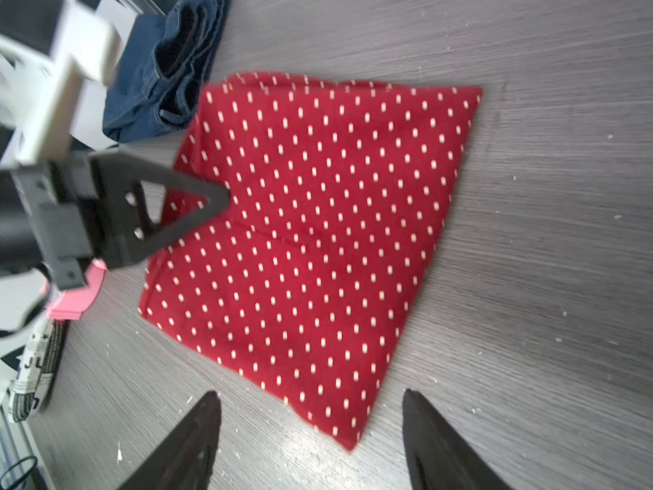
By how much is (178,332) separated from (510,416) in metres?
0.23

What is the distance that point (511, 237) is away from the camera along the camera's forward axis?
0.18 metres

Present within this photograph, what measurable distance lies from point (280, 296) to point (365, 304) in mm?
64

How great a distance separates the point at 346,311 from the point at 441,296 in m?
0.07

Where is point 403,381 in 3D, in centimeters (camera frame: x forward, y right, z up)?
(18.8, 5.1, -8.7)

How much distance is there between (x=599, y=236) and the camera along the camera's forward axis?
16.1cm

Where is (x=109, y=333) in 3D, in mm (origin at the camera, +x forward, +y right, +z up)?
(369, -305, -116)

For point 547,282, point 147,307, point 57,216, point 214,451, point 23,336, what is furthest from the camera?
point 23,336

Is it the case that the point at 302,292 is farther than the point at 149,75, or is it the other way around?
the point at 149,75

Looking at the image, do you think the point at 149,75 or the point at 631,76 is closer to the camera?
the point at 631,76

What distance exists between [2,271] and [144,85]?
1.052 ft

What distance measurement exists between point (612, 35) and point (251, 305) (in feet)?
0.96

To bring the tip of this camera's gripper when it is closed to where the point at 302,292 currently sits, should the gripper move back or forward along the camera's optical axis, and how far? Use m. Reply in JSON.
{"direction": "forward", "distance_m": 0.113}

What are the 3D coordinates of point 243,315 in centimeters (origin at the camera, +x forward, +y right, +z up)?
(21.0, -6.5, -5.1)

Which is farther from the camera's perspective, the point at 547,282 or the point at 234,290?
the point at 234,290

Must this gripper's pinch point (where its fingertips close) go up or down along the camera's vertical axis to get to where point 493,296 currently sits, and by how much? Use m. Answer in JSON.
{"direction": "up", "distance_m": 0.021}

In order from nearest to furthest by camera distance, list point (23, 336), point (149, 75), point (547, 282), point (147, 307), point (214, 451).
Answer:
point (214, 451)
point (547, 282)
point (147, 307)
point (149, 75)
point (23, 336)

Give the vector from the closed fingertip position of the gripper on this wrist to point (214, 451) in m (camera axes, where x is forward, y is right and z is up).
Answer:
(-0.008, -0.031, -0.011)

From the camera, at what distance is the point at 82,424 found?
0.35m

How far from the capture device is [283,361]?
20.3 centimetres

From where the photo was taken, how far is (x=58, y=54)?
0.457 ft

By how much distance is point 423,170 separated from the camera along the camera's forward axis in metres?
0.20

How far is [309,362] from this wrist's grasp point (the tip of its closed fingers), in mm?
110

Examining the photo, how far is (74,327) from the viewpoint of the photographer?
421 millimetres

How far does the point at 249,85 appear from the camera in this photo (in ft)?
0.71

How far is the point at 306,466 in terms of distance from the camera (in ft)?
0.67

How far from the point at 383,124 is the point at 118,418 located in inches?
16.48
